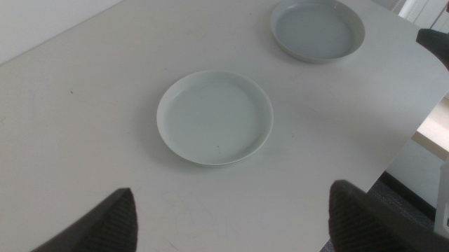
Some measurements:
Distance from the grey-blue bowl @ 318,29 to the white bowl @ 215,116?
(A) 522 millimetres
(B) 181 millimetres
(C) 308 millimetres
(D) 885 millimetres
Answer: (C) 308 millimetres
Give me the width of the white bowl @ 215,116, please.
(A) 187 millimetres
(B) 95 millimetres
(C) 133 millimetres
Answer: (A) 187 millimetres
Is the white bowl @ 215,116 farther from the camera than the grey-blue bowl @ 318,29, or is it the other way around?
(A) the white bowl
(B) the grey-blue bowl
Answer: (B) the grey-blue bowl
